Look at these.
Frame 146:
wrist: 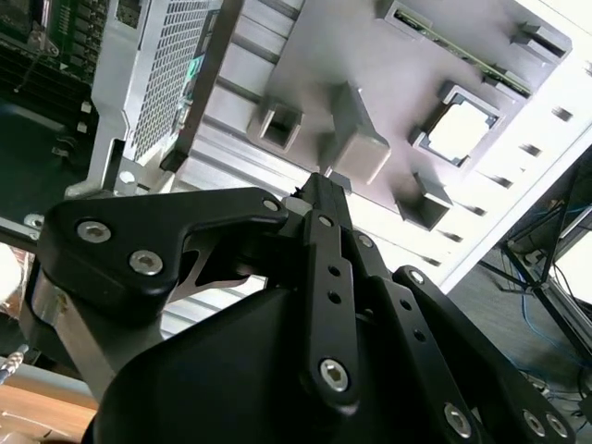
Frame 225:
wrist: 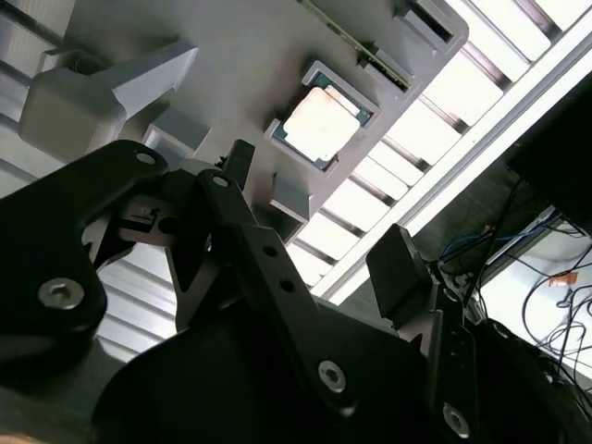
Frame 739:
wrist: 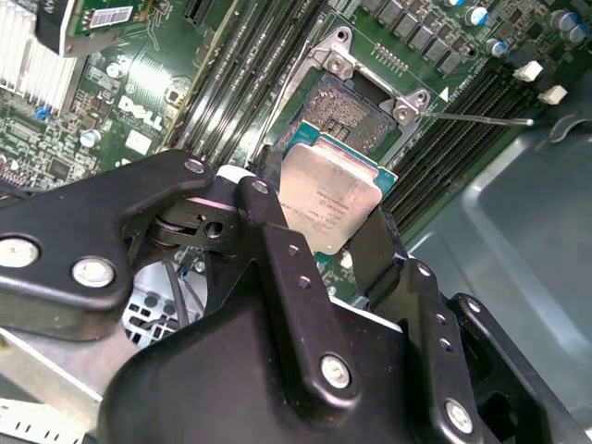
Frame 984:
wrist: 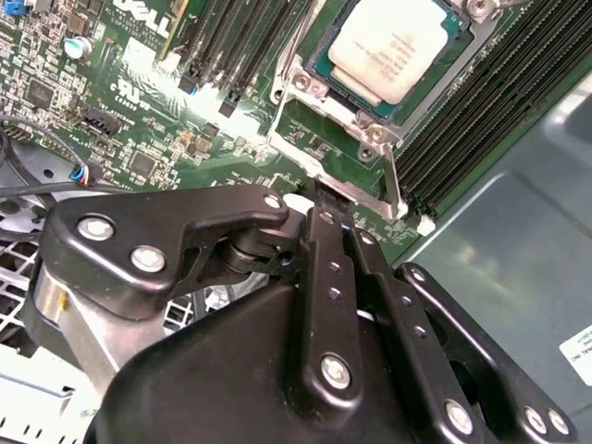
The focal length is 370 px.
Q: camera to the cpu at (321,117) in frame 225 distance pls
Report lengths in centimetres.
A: 25.2 centimeters.
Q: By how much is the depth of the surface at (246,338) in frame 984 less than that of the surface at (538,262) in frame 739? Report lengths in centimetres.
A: 10.1 centimeters.
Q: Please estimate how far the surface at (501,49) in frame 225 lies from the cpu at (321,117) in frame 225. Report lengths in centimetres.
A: 13.1 centimeters.
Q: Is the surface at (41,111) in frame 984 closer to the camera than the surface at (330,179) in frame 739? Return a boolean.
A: False
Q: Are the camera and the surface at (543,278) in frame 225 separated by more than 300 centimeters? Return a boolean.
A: False
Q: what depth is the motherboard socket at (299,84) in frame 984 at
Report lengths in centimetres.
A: 17.5 centimeters.
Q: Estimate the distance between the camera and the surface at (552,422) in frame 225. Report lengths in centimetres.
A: 8.0 centimeters.
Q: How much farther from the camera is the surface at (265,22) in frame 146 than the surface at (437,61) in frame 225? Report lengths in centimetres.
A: 6.7 centimeters.
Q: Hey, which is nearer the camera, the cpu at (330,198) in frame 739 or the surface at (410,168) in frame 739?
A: The cpu at (330,198) in frame 739.
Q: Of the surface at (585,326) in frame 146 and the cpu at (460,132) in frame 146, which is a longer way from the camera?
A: The surface at (585,326) in frame 146.
